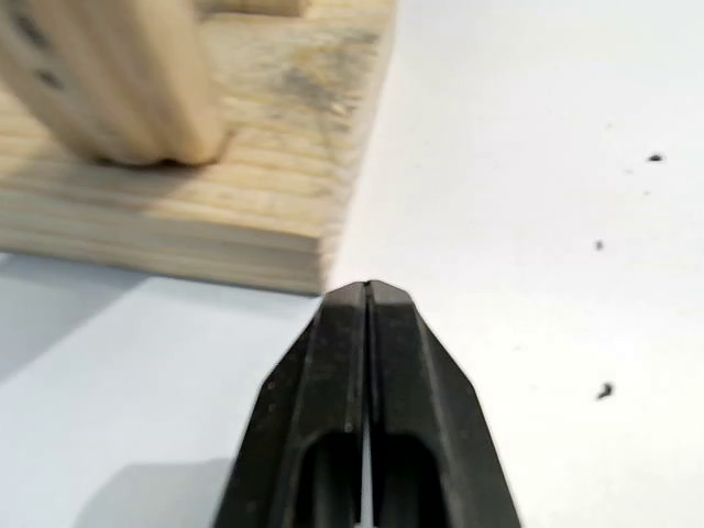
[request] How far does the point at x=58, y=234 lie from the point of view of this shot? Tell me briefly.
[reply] 10.3cm, roughly.
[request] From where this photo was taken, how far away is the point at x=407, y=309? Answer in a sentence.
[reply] It's 8.1cm away.
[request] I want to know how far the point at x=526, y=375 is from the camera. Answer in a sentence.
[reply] It's 9.1cm away.
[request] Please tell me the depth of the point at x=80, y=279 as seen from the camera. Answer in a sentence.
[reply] I'd say 10.7cm.
